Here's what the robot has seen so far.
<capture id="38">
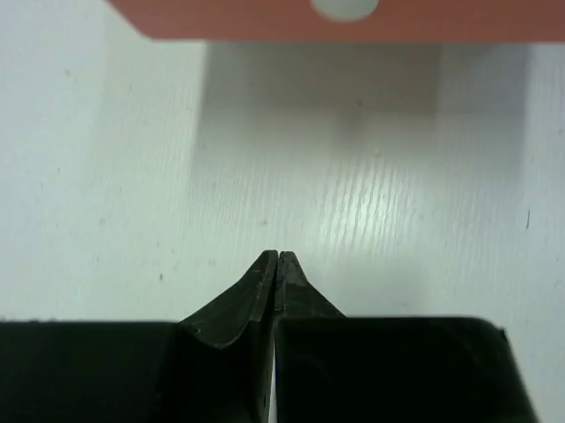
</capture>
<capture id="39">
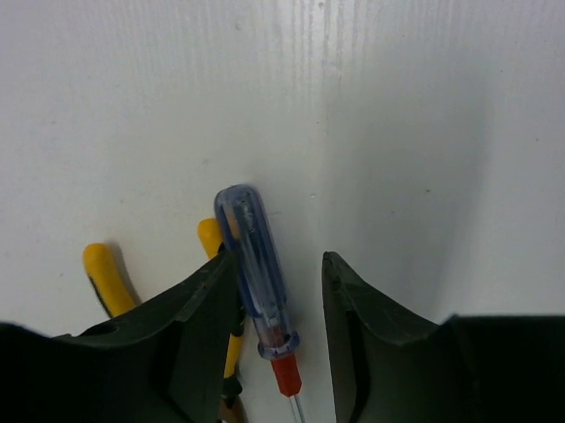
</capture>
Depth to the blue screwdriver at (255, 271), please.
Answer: Approx. 16.0 cm
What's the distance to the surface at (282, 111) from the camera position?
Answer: Approx. 15.3 cm
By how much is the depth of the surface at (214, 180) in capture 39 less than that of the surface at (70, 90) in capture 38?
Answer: 10.0 cm
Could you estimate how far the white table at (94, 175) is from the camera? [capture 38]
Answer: Approx. 25.5 cm
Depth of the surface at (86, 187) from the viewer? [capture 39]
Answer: Approx. 18.0 cm
